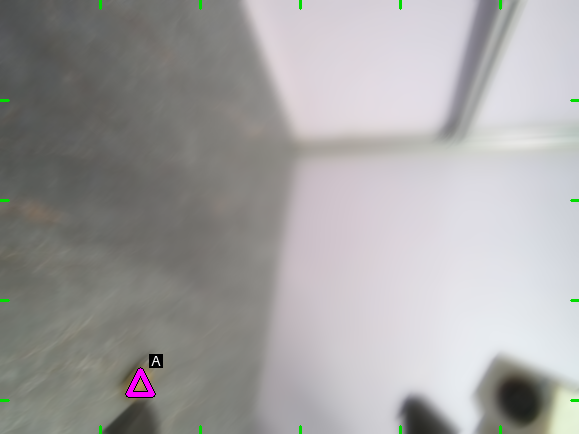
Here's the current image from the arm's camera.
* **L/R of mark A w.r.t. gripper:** left
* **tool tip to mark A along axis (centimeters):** 15
